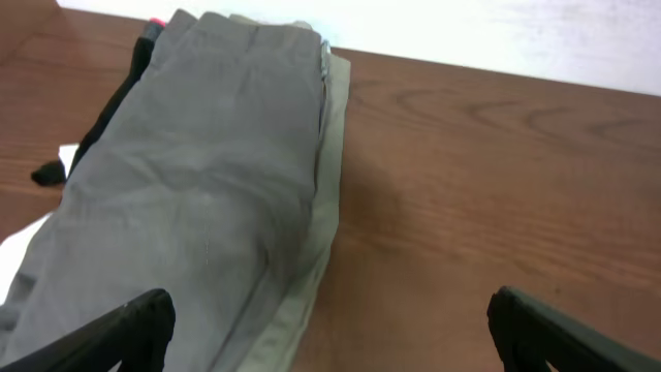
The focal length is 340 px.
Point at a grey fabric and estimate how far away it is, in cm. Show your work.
Location: (180, 218)
Opposite edges: (71, 177), (306, 230)
Size in the image = sqrt((306 - 71)^2 + (230 - 177)^2) = 241 px
Actual size ≈ 24.3 cm
Distance = focal length * actual size / size in the image = 340 * 24.3 / 241 = 34.3 cm
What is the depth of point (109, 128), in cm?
36.8
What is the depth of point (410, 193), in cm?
43.5
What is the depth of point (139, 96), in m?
0.383
